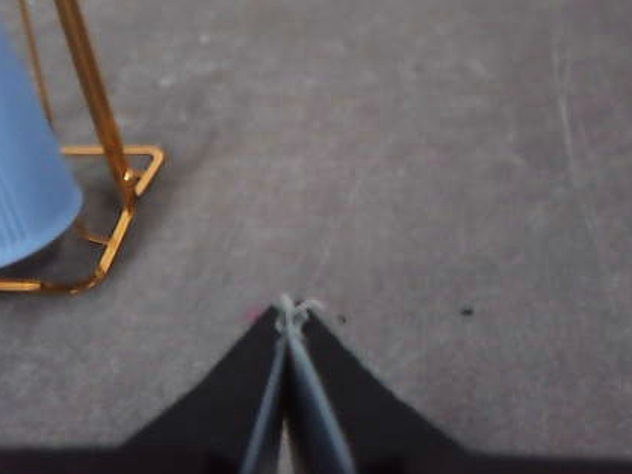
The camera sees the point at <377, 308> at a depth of 29.6 centimetres.
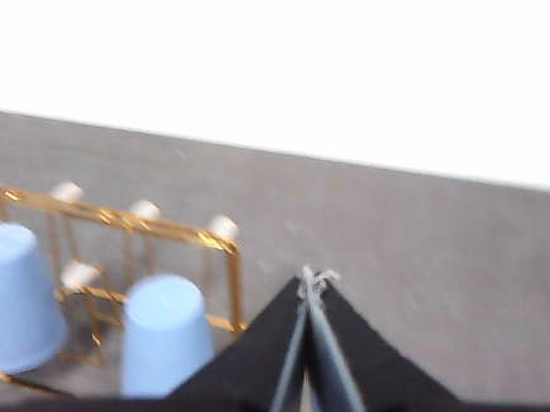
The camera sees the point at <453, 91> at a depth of 80.7 centimetres.
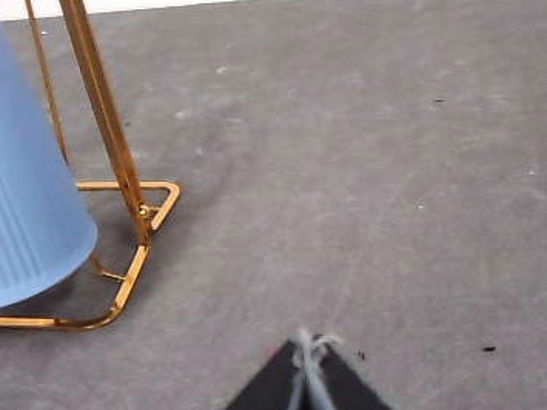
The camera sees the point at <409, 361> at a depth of 28.0 centimetres.
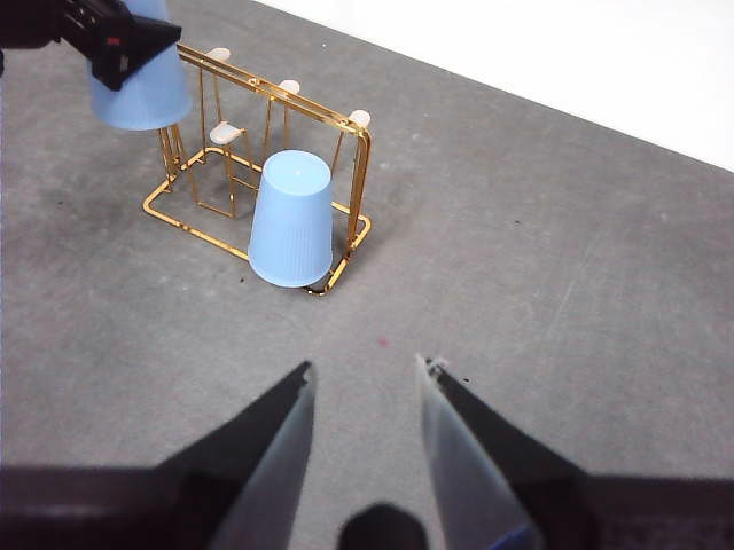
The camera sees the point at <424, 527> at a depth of 41.7 centimetres.
